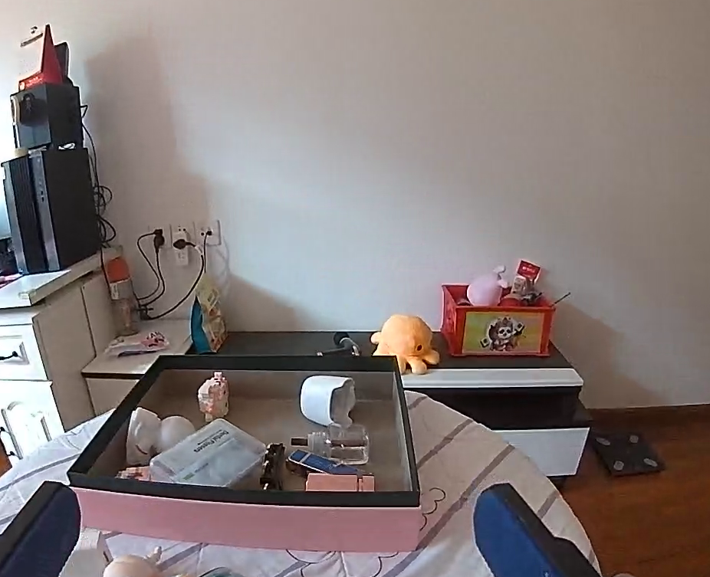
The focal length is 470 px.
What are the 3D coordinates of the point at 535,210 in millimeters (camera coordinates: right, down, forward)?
(619, -276, 1520)

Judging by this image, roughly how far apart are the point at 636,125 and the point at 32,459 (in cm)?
191.4

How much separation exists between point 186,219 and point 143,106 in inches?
16.89

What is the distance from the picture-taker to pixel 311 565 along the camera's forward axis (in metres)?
0.304

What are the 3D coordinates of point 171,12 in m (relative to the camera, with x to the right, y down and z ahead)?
(-0.566, -0.967, 1.327)

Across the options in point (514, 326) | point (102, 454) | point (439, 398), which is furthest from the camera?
point (514, 326)

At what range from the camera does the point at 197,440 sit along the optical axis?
371 mm

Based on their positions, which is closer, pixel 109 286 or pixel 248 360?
pixel 248 360

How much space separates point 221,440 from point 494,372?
42.36 inches

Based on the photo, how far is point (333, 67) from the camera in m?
1.402

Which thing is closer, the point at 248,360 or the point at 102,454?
the point at 102,454

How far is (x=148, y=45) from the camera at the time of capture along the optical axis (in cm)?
135.3

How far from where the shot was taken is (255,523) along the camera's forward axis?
0.313m

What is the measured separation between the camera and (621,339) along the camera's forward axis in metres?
1.639

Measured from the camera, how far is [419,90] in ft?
4.672

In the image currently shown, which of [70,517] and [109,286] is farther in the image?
[109,286]

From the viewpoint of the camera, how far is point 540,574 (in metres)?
0.075

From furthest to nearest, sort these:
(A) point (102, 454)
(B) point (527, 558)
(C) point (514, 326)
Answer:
(C) point (514, 326)
(A) point (102, 454)
(B) point (527, 558)

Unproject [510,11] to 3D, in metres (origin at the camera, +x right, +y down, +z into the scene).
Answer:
(0.561, -0.947, 1.354)

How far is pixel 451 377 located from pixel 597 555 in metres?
0.704

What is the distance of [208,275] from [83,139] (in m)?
0.674

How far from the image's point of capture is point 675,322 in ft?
5.323

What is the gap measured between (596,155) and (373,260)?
89.6 centimetres
